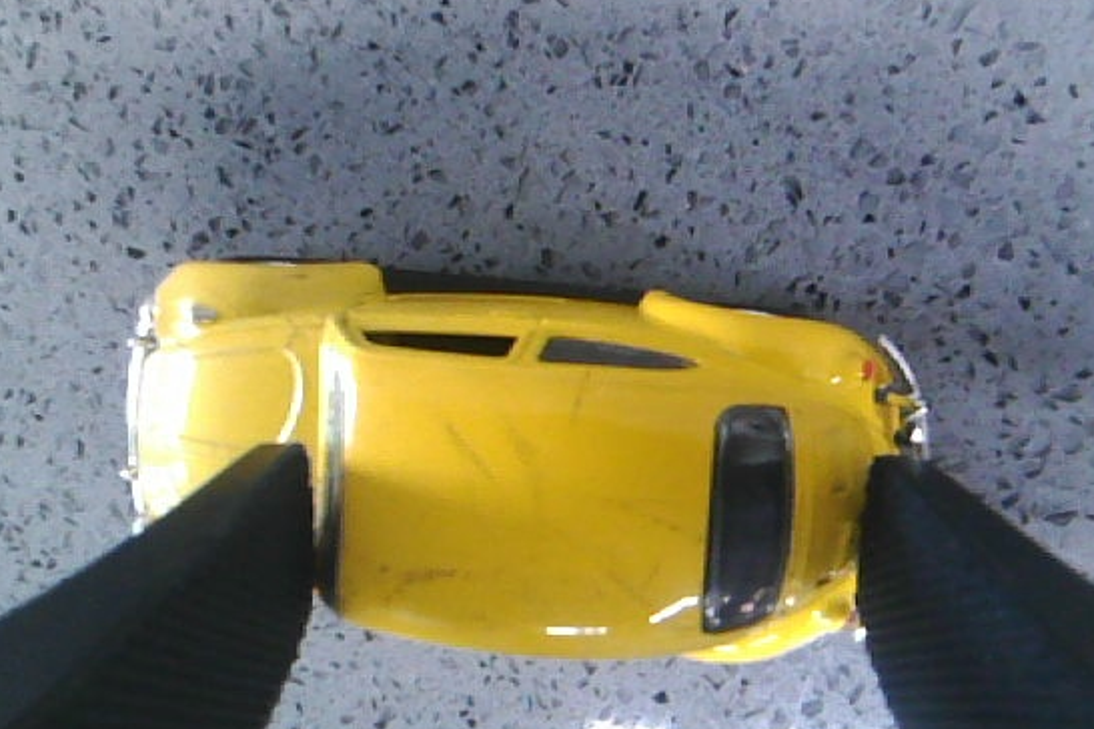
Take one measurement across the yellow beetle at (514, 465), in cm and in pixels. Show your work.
Real size ≈ 8.8 cm
Opposite edges: (130, 427), (861, 500)
Size in pixels = √((861 − 130)² + (500 − 427)²) = 735 px
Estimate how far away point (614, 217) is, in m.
0.14
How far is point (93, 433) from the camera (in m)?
0.16
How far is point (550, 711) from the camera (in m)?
0.15
